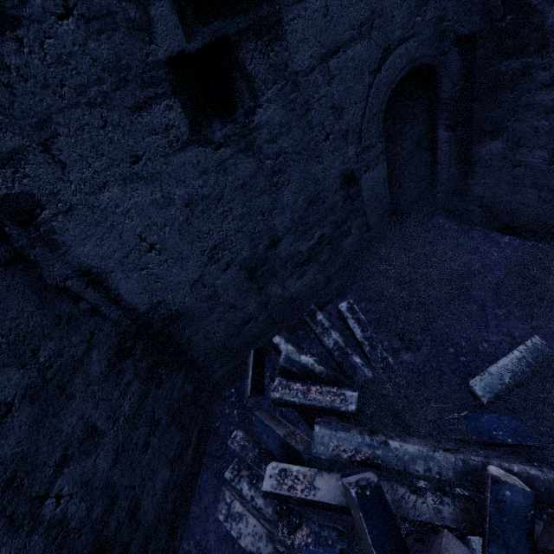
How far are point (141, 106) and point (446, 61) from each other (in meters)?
2.92

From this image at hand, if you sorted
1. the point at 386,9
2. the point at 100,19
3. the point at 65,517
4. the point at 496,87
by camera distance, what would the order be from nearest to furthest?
the point at 100,19 < the point at 65,517 < the point at 386,9 < the point at 496,87

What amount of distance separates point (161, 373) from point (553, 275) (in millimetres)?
3548

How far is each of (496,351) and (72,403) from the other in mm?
3336

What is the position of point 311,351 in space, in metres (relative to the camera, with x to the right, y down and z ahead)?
(0.39, 0.84, 3.15)

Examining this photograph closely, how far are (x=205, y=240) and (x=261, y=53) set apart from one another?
4.60ft

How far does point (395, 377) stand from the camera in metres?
2.48

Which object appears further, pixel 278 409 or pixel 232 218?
pixel 278 409

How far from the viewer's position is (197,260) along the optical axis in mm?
2346

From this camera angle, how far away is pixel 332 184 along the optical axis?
108 inches

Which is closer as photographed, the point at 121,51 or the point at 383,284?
the point at 121,51

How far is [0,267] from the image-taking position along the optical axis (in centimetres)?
155

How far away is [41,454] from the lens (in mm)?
1553

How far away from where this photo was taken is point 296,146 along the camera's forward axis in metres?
2.38

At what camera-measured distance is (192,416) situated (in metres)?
2.71

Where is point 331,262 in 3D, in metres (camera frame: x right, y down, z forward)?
(0.64, -0.17, 3.23)

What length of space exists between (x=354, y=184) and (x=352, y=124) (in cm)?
57

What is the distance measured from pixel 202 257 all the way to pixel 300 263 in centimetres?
108

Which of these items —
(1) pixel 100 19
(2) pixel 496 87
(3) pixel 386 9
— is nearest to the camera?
(1) pixel 100 19

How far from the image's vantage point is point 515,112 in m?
2.55

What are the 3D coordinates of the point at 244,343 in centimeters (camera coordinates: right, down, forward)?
(-36, 73, 304)

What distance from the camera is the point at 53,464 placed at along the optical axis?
160cm
